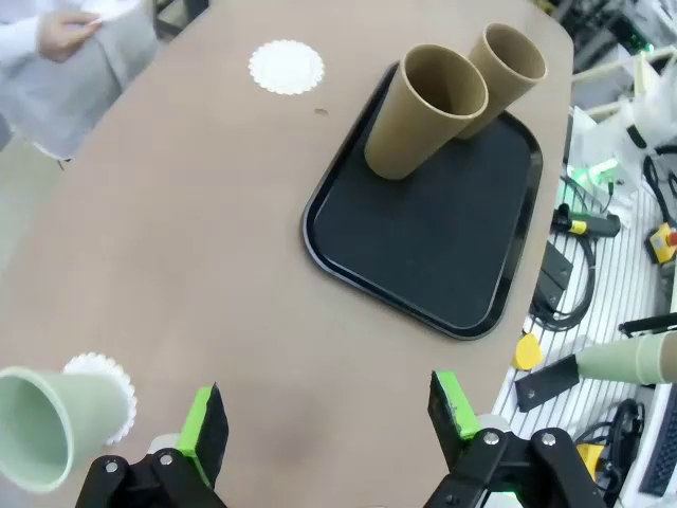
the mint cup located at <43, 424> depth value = 0.232m
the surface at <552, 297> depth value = 0.620m
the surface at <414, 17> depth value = 0.535m
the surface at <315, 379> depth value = 0.380m
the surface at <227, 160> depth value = 0.412m
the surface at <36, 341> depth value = 0.321m
